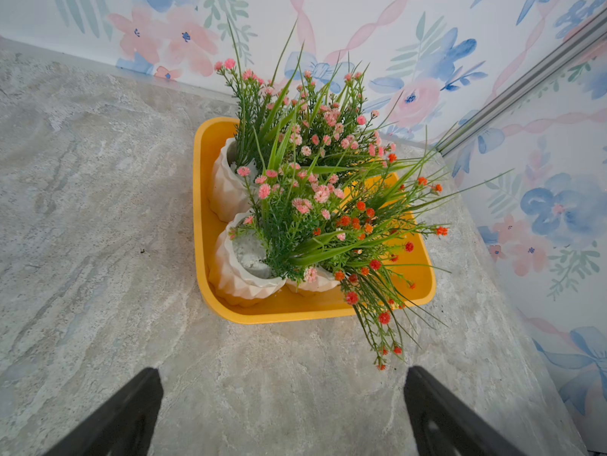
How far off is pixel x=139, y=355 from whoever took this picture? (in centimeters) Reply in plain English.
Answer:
Pixel x=139, y=355 has a depth from the camera of 23.8cm.
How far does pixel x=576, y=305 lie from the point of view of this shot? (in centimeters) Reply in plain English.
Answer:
In this image, the depth of pixel x=576, y=305 is roughly 59.7cm.
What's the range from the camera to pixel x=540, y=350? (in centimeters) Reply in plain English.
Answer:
From where the picture was taken, pixel x=540, y=350 is about 64.3cm away.
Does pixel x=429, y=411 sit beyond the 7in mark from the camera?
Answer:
No
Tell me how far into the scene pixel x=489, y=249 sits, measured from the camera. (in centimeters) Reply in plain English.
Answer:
The distance from the camera to pixel x=489, y=249 is 72.8cm.
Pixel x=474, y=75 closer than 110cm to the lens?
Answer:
Yes
